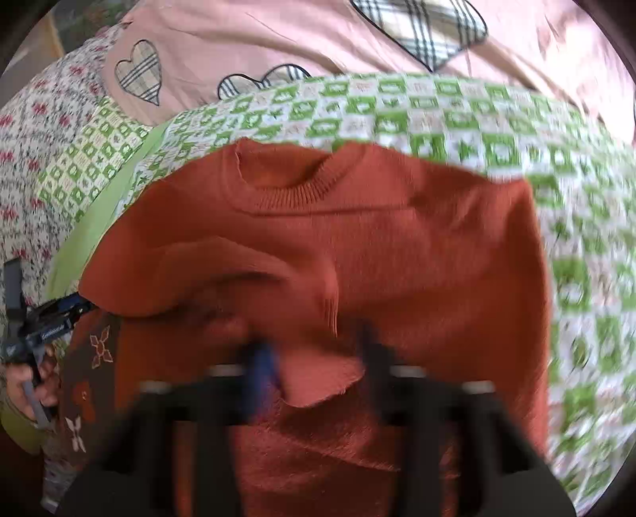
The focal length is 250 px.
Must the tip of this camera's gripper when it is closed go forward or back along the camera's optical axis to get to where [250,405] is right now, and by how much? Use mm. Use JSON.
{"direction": "back", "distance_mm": 58}

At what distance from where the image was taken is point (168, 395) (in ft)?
0.205

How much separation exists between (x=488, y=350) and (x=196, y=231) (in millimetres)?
248

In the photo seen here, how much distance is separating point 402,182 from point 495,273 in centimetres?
10.8

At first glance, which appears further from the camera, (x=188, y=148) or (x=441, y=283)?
(x=188, y=148)

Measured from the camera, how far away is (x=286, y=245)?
0.182m

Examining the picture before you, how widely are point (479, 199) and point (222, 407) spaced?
19.7 cm

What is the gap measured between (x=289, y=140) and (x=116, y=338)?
295mm

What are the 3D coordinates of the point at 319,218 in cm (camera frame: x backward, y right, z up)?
(-19.5, 0.3, 3.5)

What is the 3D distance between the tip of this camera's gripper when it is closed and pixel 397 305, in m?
0.050

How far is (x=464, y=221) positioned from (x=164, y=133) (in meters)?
0.590

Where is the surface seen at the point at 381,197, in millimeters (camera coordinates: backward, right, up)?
(-191, 54, 54)

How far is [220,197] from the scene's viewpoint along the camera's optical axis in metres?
0.244

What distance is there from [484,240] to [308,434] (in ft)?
0.547

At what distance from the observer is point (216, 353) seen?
15.3cm

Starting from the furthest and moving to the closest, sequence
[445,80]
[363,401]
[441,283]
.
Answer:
[445,80]
[441,283]
[363,401]

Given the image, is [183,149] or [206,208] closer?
[206,208]

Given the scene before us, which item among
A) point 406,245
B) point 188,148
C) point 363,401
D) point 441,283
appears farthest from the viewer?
point 188,148

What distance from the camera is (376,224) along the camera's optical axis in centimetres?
18.0

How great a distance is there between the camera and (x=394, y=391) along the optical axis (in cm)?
7.1

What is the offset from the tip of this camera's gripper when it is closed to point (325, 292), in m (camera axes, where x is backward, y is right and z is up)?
(-0.022, 0.005, 0.018)

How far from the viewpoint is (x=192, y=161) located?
0.968 ft

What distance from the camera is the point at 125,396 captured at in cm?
14.4

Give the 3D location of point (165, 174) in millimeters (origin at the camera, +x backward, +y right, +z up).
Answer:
(-332, -251, 147)

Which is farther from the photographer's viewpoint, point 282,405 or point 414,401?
point 282,405

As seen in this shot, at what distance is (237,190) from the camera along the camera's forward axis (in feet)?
0.788

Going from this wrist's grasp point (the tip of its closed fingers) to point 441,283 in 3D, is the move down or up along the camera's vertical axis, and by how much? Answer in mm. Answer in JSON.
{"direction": "up", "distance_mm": 23}
